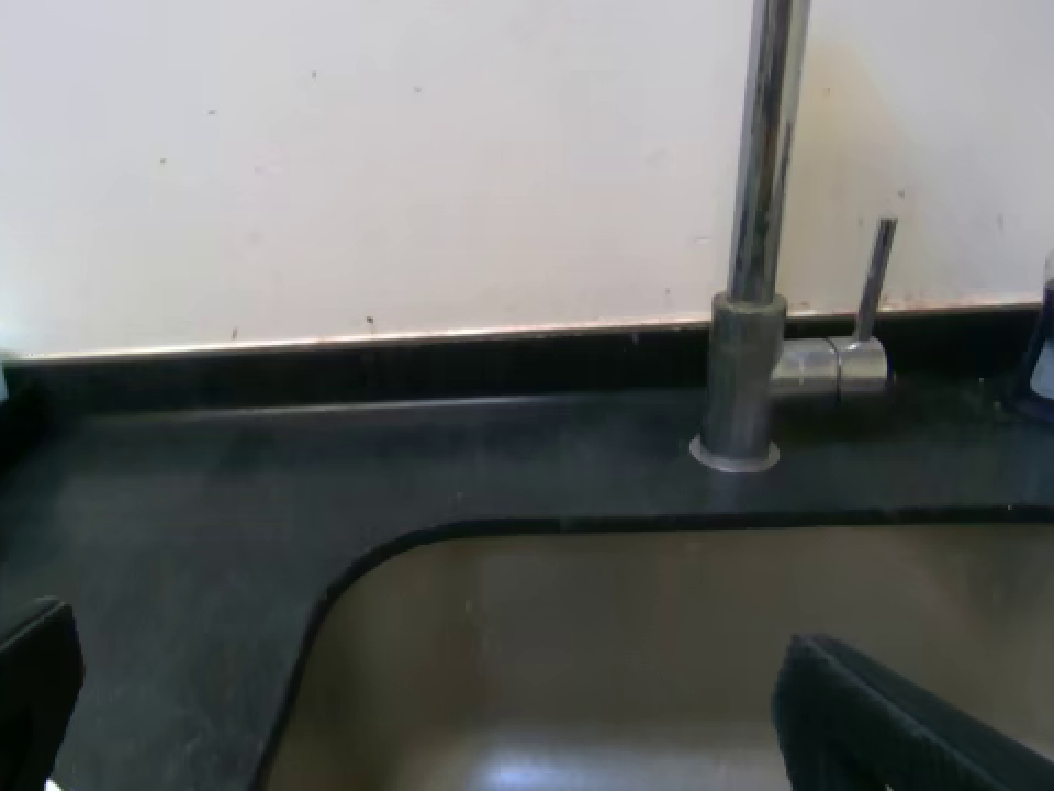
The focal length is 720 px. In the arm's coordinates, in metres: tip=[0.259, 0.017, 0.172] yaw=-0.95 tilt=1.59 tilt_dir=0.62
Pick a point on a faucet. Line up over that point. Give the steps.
Faucet: pixel (765, 370)
Going straight down, the gripper lands: below the picture
Error right in the picture ≈ 0.157 m
Error up in the picture ≈ 0.271 m
Picture right, in the arm's axes = (cos(yaw), sin(yaw)) = (cos(-0.95), sin(-0.95)) = (0.582, -0.813)
Picture up, in the arm's axes = (-sin(yaw), cos(yaw)) = (0.813, 0.582)
Move = error right · picture right + error up · picture up = 0.157 · (0.582, -0.813) + 0.271 · (0.813, 0.582) = (0.312, 0.030) m
Target = tip + move = (0.259, 0.017) + (0.312, 0.030) = (0.571, 0.047) m
Length of the move = √(0.312² + 0.030²) = 0.313 m
Already lined up (within 0.02 m)? 0.313 ≥ 0.02, so no
